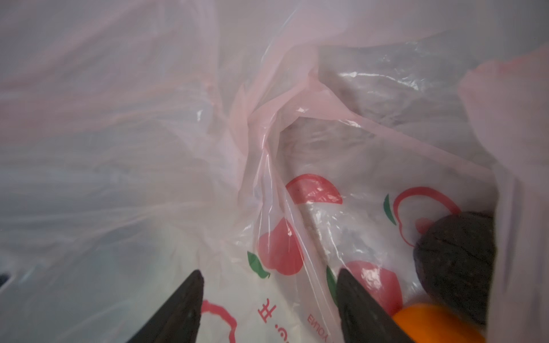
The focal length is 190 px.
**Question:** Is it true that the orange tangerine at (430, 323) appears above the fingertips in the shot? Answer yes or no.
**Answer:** no

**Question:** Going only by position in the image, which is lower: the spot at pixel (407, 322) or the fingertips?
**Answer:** the spot at pixel (407, 322)

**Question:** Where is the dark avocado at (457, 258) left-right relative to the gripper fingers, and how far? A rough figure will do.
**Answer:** 12 centimeters to the right

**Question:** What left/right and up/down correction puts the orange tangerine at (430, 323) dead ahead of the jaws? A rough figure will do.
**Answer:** 11 centimeters to the right; 6 centimeters down

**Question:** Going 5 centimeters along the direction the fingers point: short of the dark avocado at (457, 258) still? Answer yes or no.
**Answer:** no

